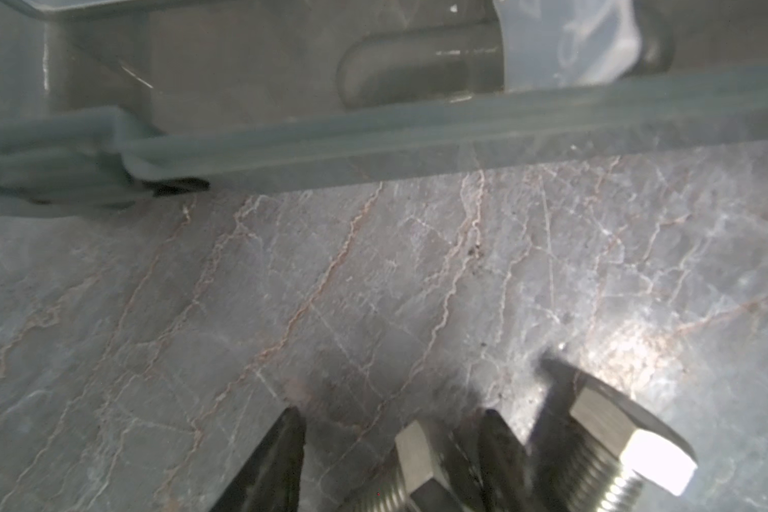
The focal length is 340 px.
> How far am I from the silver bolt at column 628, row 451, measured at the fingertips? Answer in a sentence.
The gap from the gripper tips to the silver bolt at column 628, row 451 is around 0.057 meters.
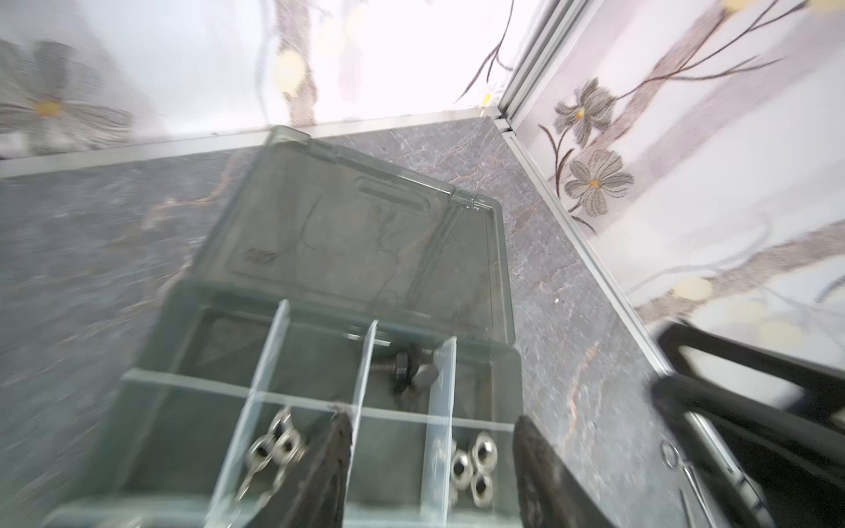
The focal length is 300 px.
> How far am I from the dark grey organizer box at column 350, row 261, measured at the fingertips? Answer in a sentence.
The gap from the gripper tips to the dark grey organizer box at column 350, row 261 is around 0.243 meters.
